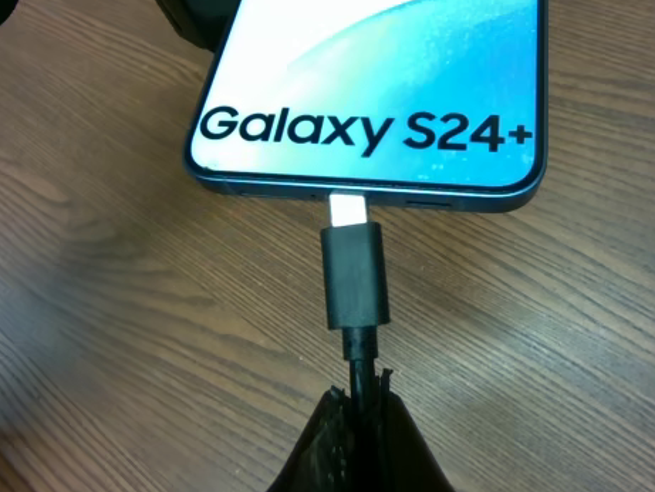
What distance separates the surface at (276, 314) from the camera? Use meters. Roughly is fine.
0.33
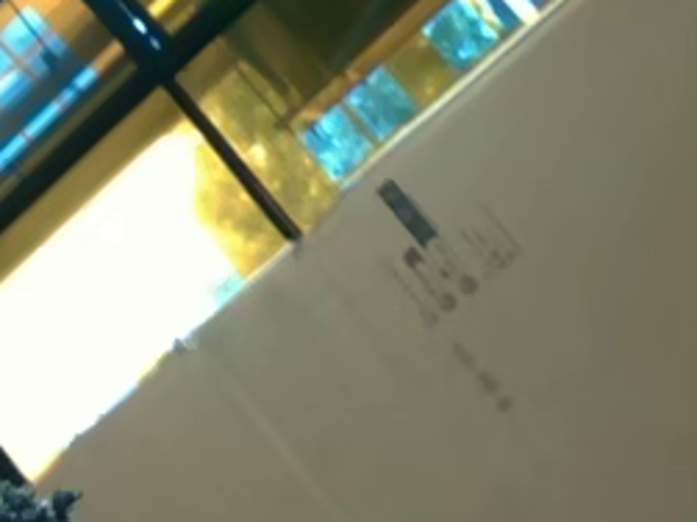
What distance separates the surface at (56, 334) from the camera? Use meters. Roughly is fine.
3.13
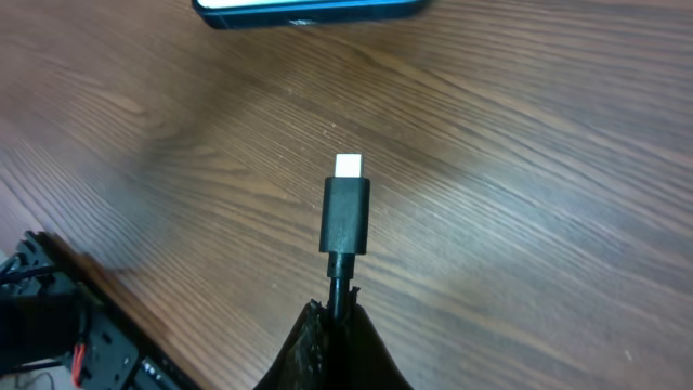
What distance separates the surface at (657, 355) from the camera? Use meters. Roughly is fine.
0.23
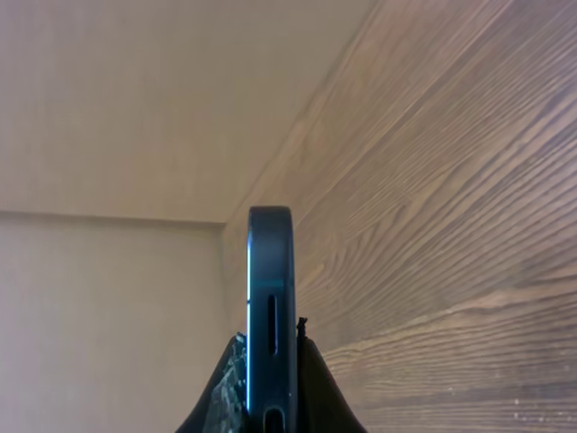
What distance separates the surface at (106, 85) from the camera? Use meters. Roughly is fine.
0.55
